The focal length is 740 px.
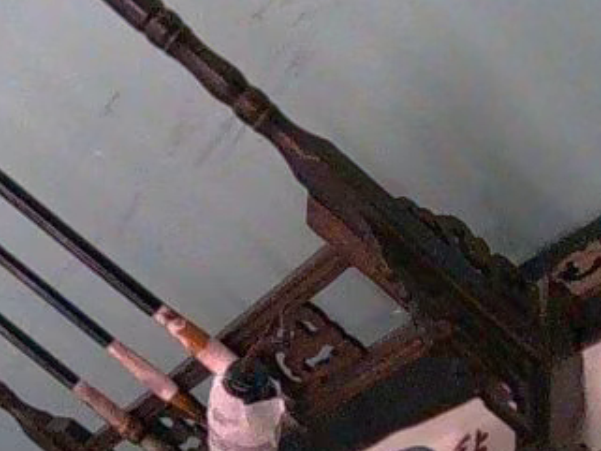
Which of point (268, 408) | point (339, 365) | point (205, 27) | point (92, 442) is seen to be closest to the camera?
point (268, 408)

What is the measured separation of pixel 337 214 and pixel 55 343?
38.4 centimetres

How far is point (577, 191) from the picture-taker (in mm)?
371

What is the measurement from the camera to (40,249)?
0.51m

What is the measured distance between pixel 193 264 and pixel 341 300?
98 mm

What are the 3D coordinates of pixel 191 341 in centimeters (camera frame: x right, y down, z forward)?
(-4.7, 5.0, 31.1)

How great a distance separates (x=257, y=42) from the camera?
0.37 m

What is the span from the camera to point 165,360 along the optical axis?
535mm

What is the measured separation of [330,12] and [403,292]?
6.12 inches

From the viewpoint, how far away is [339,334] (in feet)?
1.01

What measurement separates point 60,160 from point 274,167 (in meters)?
0.14

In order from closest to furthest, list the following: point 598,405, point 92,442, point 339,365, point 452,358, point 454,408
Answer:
point 452,358 → point 598,405 → point 339,365 → point 454,408 → point 92,442

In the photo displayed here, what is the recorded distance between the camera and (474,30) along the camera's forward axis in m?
0.34

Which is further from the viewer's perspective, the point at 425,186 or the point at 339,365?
the point at 425,186

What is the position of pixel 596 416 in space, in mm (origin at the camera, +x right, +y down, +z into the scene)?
(103, 67, 272)

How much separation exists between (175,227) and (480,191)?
0.607ft

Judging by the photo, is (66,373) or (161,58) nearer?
(66,373)

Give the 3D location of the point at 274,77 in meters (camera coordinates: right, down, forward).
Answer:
(-0.014, -0.075, 0.378)

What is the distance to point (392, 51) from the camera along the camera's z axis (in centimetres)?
35.3

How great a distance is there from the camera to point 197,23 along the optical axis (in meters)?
0.37

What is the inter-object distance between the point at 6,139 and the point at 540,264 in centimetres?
32.4

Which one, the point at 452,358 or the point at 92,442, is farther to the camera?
the point at 92,442

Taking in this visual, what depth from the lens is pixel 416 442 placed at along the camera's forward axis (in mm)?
349
